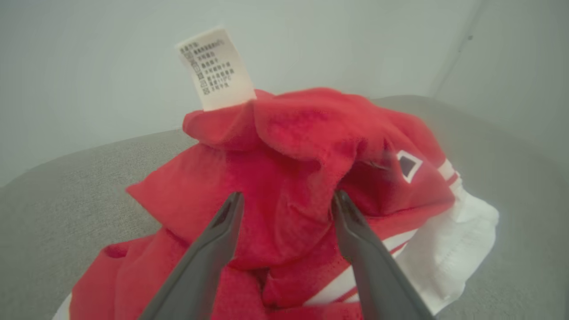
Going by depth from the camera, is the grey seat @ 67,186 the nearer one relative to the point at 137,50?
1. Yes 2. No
1
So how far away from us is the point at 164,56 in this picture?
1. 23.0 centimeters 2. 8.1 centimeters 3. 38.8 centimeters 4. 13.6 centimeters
3
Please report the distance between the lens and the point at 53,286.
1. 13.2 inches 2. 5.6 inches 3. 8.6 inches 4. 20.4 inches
2
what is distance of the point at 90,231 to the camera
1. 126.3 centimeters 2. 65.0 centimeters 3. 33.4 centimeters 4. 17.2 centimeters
4
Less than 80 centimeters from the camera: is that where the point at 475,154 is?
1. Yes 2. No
1
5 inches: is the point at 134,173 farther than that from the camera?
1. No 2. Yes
2
